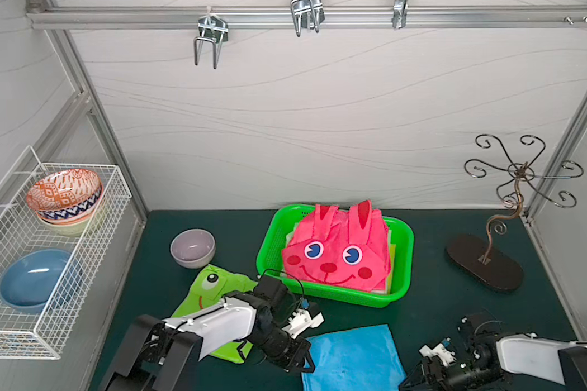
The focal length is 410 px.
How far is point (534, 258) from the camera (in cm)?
114.2
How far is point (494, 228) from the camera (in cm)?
101.8
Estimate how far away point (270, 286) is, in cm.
79.0
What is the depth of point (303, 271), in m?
1.005
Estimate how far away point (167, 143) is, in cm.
106.8
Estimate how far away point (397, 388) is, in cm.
84.4
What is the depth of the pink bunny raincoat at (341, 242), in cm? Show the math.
Physical span: about 25.9 cm
Opposite edges: (292, 233), (390, 250)
Span in pixels = sqrt((390 - 292)^2 + (250 - 233)^2) = 99 px
Distance = focal length * physical span / span in pixels = 410 * 25.9 / 99 = 107.3 cm
